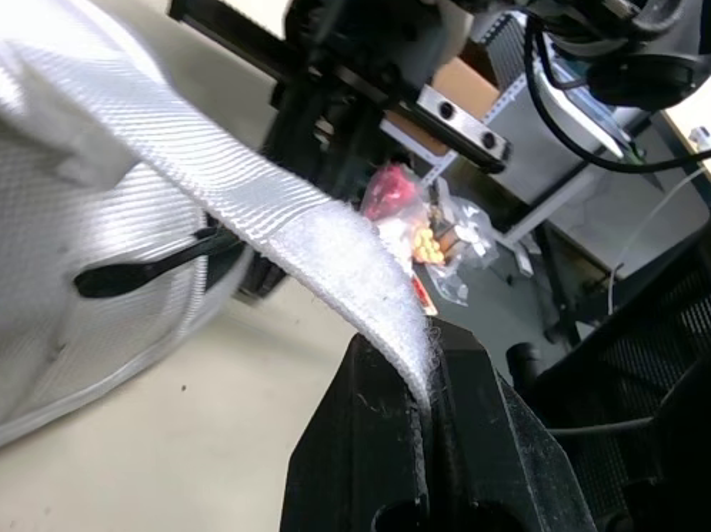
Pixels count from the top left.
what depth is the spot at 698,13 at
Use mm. Depth: 296 mm.
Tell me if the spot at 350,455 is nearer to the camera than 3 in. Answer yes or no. Yes
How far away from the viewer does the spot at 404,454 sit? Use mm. Roughly 61 mm.
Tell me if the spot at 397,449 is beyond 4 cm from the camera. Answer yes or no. Yes
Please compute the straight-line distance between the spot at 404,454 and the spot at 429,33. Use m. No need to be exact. 0.14 m
